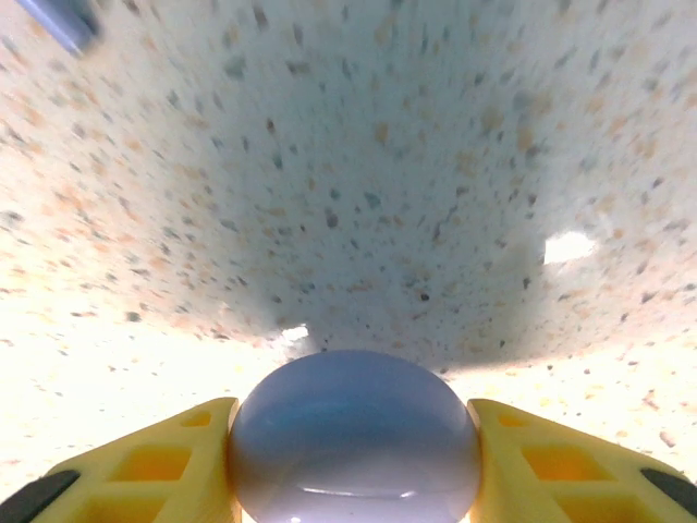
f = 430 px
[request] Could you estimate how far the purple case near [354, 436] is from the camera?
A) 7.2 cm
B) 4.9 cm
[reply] A
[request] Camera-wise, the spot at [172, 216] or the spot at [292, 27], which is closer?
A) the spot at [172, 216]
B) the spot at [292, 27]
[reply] B
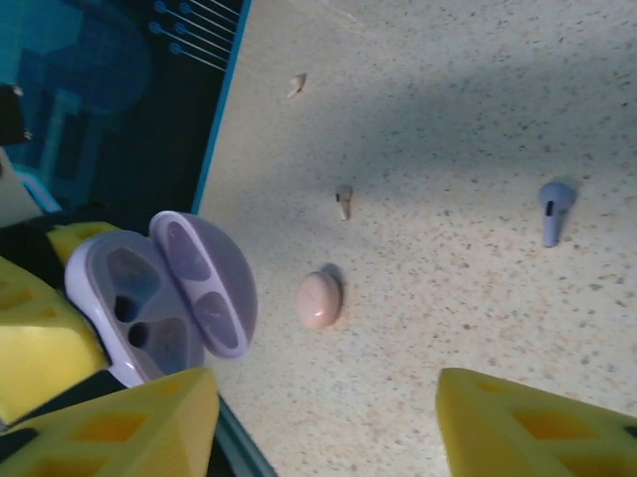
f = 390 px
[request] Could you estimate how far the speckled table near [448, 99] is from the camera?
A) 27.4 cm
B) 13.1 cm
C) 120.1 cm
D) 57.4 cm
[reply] A
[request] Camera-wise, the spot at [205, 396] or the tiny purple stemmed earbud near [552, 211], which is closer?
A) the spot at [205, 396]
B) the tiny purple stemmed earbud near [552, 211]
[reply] A
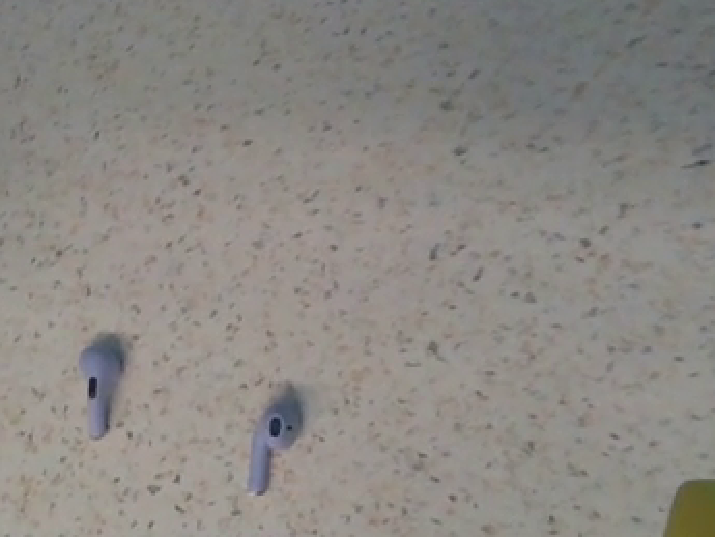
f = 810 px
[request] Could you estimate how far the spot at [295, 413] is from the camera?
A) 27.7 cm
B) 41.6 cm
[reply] A
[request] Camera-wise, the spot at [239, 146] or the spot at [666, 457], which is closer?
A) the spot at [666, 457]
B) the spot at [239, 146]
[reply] A
